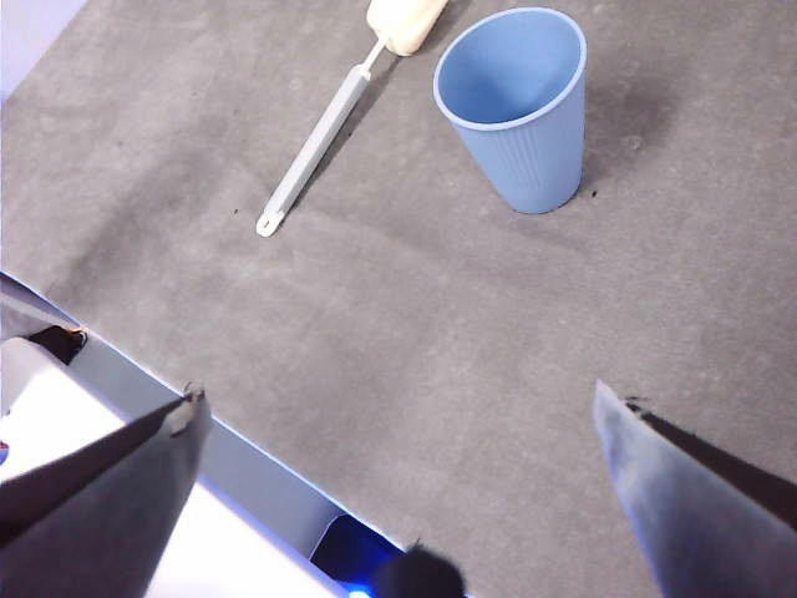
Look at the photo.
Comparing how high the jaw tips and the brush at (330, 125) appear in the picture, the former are lower.
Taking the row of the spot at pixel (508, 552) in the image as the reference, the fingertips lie above it.
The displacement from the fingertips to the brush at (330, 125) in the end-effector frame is 6 cm left, 4 cm up and 38 cm forward.
